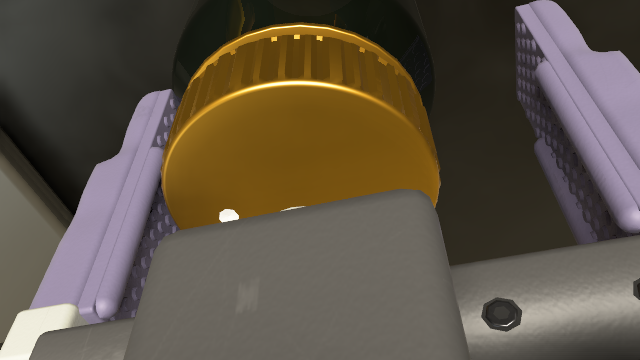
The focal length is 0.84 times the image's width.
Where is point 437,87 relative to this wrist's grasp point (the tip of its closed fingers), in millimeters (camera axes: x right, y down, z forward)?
(50, -19, 107)

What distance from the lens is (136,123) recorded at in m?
0.144

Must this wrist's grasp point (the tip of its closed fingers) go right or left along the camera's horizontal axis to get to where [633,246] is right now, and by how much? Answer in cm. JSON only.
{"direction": "right", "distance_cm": 3.3}

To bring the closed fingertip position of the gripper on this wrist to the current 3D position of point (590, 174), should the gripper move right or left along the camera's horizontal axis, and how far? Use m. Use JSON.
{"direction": "right", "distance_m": 0.041}

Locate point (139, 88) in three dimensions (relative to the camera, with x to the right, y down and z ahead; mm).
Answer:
(-88, -44, 263)

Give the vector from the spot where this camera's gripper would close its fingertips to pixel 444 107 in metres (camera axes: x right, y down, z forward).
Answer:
(0.055, -0.011, 0.115)

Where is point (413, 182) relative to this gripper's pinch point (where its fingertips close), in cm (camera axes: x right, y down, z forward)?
(1.2, 2.6, -4.3)

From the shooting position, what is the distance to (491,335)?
65mm

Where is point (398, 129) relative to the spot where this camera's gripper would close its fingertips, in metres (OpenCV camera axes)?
(0.008, 0.016, -0.053)

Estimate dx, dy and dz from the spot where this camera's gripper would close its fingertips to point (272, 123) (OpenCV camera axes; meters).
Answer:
(-0.016, 0.015, -0.054)

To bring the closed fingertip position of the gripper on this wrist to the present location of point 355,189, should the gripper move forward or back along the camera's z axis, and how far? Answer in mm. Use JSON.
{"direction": "back", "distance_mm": 42}

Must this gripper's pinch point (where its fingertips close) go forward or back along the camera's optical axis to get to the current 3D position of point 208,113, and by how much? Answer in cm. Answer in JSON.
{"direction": "back", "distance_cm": 5.5}

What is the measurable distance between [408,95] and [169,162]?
5.0cm

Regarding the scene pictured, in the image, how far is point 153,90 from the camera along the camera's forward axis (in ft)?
0.865

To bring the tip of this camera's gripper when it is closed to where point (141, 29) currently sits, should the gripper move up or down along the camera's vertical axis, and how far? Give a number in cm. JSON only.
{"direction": "up", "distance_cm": 4.2}

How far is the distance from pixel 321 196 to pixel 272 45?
3.3cm

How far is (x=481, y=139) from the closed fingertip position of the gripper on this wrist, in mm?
151

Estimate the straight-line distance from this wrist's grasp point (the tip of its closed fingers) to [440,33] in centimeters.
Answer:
10.7

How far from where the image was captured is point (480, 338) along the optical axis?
6.5 cm

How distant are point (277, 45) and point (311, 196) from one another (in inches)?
1.26
